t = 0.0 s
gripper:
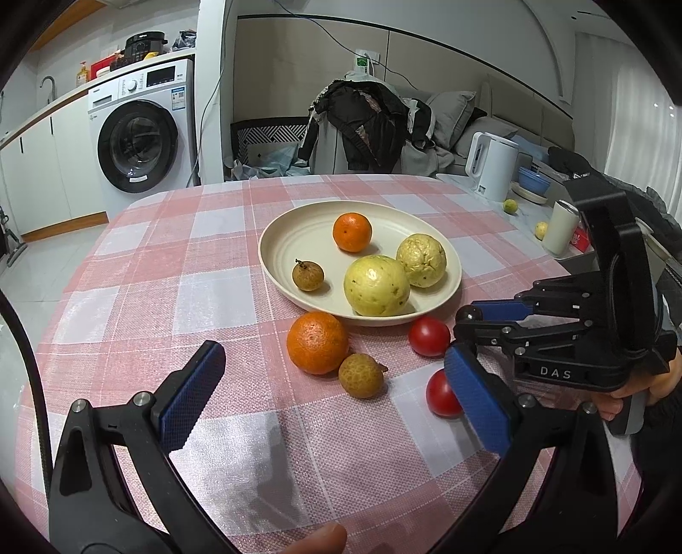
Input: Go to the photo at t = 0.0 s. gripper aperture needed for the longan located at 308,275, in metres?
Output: 0.027 m
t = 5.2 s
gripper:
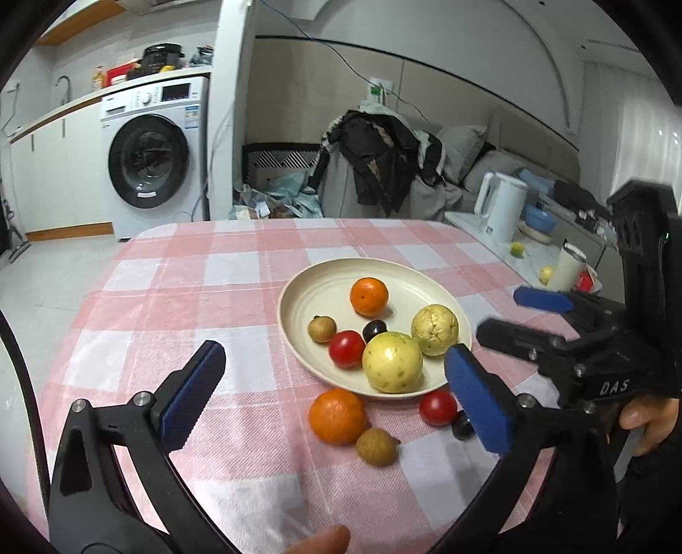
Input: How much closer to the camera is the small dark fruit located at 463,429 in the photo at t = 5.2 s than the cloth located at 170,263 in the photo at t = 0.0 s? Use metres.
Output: 0.091 m
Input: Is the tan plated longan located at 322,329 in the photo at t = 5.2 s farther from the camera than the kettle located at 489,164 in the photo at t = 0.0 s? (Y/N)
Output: N
